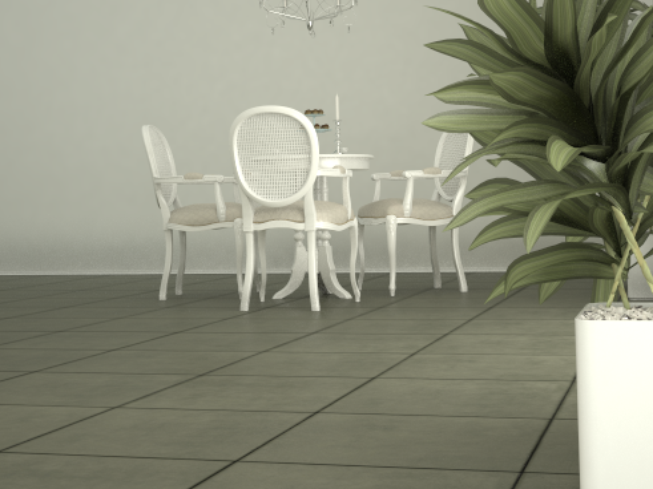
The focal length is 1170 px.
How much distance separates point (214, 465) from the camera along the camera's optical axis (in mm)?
2552

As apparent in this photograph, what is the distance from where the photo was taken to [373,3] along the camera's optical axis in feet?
30.1

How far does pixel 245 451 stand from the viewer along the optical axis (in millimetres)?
2691

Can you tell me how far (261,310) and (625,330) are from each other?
4399 mm

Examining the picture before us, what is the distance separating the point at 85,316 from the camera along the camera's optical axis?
20.0ft

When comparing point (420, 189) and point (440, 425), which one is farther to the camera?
point (420, 189)

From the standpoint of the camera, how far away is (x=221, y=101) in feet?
31.4

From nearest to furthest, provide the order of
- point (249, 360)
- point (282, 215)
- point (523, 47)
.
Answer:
1. point (523, 47)
2. point (249, 360)
3. point (282, 215)

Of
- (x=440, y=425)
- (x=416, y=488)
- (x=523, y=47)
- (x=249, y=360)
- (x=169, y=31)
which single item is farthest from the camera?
(x=169, y=31)

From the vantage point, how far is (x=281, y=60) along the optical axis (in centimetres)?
942

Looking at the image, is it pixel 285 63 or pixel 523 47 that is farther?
pixel 285 63

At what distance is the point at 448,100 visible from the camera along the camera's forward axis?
193 cm

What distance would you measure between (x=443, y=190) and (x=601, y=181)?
5537 millimetres

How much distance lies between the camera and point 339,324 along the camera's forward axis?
211 inches

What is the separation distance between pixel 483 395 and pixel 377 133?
237 inches

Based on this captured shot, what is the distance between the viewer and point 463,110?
73.2 inches

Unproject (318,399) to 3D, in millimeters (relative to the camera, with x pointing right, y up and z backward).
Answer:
(-22, -435, -3363)

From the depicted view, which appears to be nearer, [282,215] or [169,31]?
[282,215]

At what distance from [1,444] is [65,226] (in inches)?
290

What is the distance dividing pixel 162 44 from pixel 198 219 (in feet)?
10.6

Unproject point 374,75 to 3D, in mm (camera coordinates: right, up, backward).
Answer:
(379, 1341, -9207)

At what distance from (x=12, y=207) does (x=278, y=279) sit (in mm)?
2853

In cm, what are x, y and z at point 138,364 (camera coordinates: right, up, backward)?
(-66, -42, -420)
